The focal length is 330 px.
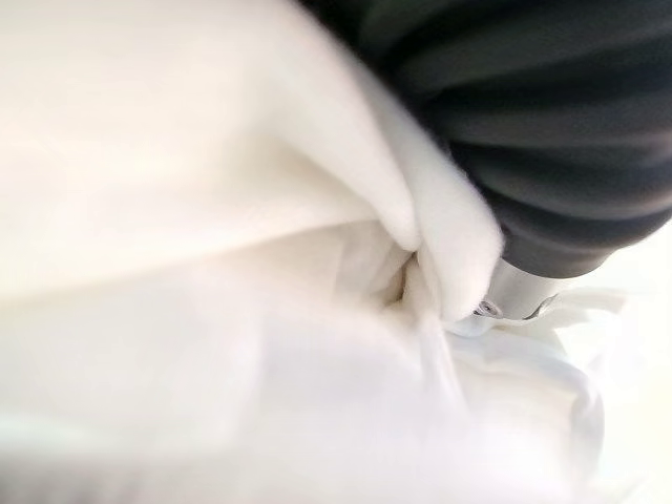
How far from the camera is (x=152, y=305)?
76 millimetres

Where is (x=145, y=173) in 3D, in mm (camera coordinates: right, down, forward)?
(-41, -20, 67)

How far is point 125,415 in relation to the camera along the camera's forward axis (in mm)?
95

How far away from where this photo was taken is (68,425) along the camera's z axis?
8.3 centimetres

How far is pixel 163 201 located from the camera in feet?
0.23

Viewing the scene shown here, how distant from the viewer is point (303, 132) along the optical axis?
2.40 inches

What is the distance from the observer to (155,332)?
7.8 cm

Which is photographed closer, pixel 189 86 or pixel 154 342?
pixel 189 86

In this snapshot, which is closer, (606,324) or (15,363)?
(15,363)

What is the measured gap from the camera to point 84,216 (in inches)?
2.66

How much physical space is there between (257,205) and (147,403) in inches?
2.59

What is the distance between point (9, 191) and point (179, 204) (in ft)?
0.10

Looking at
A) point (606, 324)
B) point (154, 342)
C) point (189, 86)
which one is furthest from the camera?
point (606, 324)

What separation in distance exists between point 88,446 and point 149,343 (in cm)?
4.5

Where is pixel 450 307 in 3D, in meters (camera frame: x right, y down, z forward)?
(0.024, 0.008, 0.073)

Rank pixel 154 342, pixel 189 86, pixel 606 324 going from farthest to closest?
pixel 606 324 > pixel 154 342 > pixel 189 86

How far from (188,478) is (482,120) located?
4.93 inches

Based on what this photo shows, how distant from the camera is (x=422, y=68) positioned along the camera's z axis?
47mm

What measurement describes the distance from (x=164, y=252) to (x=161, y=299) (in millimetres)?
12

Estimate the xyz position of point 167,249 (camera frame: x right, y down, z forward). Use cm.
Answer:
(-3.9, -0.5, 7.3)

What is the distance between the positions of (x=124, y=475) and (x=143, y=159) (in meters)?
0.09

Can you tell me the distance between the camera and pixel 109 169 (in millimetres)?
65

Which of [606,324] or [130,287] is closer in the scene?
[130,287]
